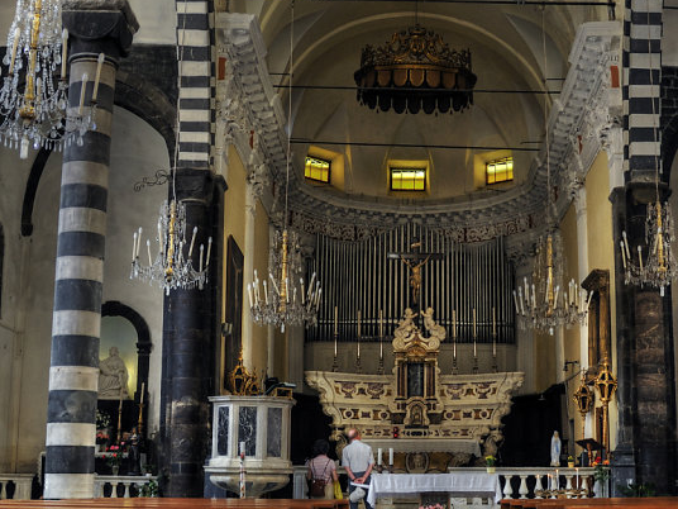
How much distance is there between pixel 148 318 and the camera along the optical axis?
18170 mm

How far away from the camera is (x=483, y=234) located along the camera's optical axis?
25.5 meters

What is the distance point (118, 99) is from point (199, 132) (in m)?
1.69

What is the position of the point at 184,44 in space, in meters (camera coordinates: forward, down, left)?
(15.00, -2.76, 2.04)

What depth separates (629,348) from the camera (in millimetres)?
14726

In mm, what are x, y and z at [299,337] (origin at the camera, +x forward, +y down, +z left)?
(24662, 1801, 856)

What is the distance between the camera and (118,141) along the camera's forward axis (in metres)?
18.5

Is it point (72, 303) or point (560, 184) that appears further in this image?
point (560, 184)

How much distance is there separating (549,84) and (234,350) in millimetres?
8648

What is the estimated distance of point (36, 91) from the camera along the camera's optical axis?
865 cm

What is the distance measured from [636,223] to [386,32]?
11538 mm

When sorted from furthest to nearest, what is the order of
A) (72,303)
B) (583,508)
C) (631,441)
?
(631,441) → (72,303) → (583,508)

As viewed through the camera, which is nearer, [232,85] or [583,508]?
[583,508]

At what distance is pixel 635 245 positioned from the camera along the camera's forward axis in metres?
14.8

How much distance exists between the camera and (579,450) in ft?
64.2

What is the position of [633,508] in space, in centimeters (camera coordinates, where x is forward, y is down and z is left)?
(512, 117, -135)

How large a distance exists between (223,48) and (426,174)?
1207cm

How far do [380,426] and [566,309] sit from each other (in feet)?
18.6

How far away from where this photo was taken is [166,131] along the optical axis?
15773 mm

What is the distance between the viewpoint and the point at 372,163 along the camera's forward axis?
27319 mm

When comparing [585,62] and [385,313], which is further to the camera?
[385,313]

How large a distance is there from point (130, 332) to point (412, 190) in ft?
34.6

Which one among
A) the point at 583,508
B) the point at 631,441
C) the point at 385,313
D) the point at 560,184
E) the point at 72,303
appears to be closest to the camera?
the point at 583,508
